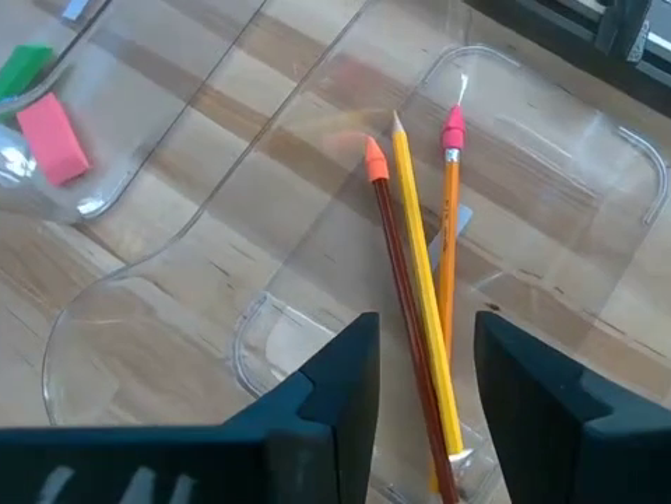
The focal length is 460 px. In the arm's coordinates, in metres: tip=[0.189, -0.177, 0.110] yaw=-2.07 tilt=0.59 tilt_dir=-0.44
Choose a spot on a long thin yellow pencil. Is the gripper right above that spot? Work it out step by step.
Long thin yellow pencil: at (442, 380)
Where the gripper would land: (419, 347)
Offset right in the picture ≈ 0.010 m
Offset up in the picture ≈ -0.015 m
Picture right, in the arm's axes = (cos(yaw), sin(yaw)) = (cos(-2.07), sin(-2.07)) = (-0.479, -0.878)
Picture up, in the arm's axes = (-sin(yaw), cos(yaw)) = (0.878, -0.479)
Move = offset right · picture right + offset up · picture up = 0.010 · (-0.479, -0.878) + (-0.015) · (0.878, -0.479) = (-0.018, -0.002) m
Target = tip + move = (0.189, -0.177) + (-0.018, -0.002) = (0.171, -0.179) m
Distance to move = √((-0.018)² + (-0.002)²) = 0.018 m
Lined up (within 0.02 m)? 0.018 < 0.02, so yes
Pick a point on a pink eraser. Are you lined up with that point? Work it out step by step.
Pink eraser: at (60, 156)
Where the gripper would land: (419, 347)
Offset right in the picture ≈ -0.194 m
Offset up in the picture ≈ 0.099 m
Picture right, in the arm's axes = (cos(yaw), sin(yaw)) = (cos(-2.07), sin(-2.07)) = (-0.479, -0.878)
Picture up, in the arm's axes = (-sin(yaw), cos(yaw)) = (0.878, -0.479)
Move = offset right · picture right + offset up · picture up = -0.194 · (-0.479, -0.878) + 0.099 · (0.878, -0.479) = (0.180, 0.123) m
Target = tip + move = (0.189, -0.177) + (0.180, 0.123) = (0.369, -0.054) m
Distance to move = √(0.180² + 0.123²) = 0.218 m
Lined up (within 0.02 m)? 0.218 ≥ 0.02, so no
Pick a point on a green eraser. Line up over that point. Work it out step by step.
Green eraser: at (32, 56)
Where the gripper would land: (419, 347)
Offset right in the picture ≈ -0.218 m
Offset up in the picture ≈ 0.159 m
Picture right, in the arm's axes = (cos(yaw), sin(yaw)) = (cos(-2.07), sin(-2.07)) = (-0.479, -0.878)
Picture up, in the arm's axes = (-sin(yaw), cos(yaw)) = (0.878, -0.479)
Move = offset right · picture right + offset up · picture up = -0.218 · (-0.479, -0.878) + 0.159 · (0.878, -0.479) = (0.244, 0.115) m
Target = tip + move = (0.189, -0.177) + (0.244, 0.115) = (0.433, -0.062) m
Distance to move = √(0.244² + 0.115²) = 0.270 m
Lined up already (within 0.02 m)? 0.270 ≥ 0.02, so no
